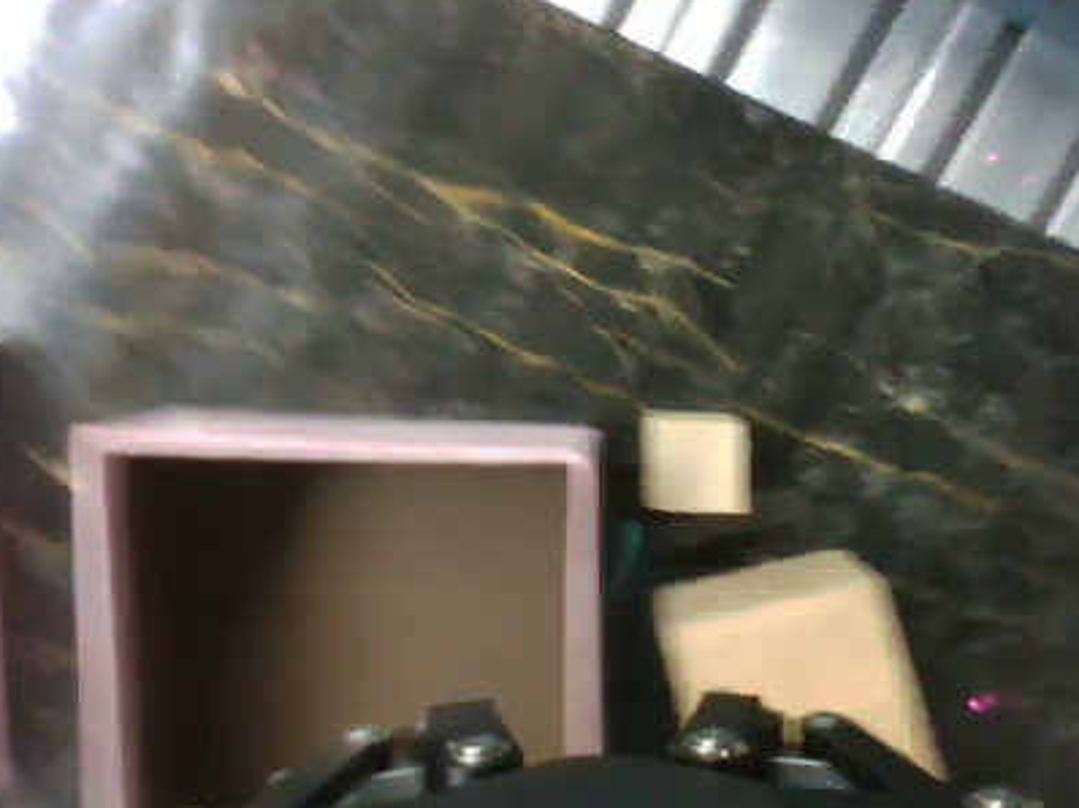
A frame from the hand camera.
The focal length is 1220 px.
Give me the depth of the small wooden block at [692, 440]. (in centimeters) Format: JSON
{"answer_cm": 39.6}

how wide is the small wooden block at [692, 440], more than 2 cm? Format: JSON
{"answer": true}

